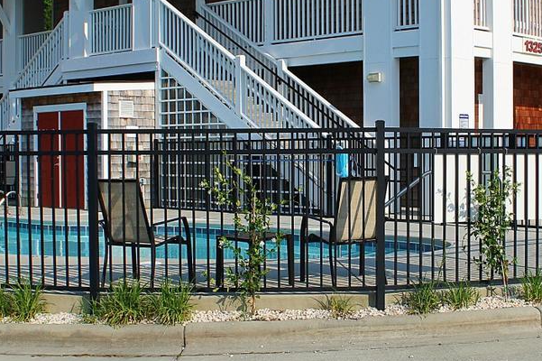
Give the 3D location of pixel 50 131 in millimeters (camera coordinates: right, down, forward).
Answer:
(-1724, -392, 6835)

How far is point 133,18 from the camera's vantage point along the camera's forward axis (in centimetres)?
1878

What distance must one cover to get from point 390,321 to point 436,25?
352 inches

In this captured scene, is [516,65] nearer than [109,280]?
No

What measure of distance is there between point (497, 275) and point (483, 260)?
1.07ft

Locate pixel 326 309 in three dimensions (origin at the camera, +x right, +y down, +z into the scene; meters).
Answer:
(0.49, 1.13, 7.42)

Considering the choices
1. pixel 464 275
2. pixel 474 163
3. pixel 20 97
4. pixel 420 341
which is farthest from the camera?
pixel 20 97

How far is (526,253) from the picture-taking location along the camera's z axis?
7.65 m

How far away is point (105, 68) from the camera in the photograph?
19366 mm

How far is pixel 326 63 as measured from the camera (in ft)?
56.7

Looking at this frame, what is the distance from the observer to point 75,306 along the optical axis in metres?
7.64

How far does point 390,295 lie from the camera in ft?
25.0

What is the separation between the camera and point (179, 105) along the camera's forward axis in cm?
1764

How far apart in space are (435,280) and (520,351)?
1.37 meters

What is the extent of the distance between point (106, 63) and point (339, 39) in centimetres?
574

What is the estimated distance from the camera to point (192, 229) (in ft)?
25.0

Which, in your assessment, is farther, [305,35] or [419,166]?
[305,35]

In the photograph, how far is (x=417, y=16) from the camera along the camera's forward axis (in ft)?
50.1

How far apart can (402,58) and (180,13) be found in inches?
210

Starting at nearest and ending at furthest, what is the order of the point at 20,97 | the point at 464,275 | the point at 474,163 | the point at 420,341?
1. the point at 420,341
2. the point at 464,275
3. the point at 474,163
4. the point at 20,97

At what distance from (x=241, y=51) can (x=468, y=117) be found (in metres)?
5.94

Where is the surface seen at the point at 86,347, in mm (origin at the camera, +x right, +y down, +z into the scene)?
(-1478, 1347, 7011)
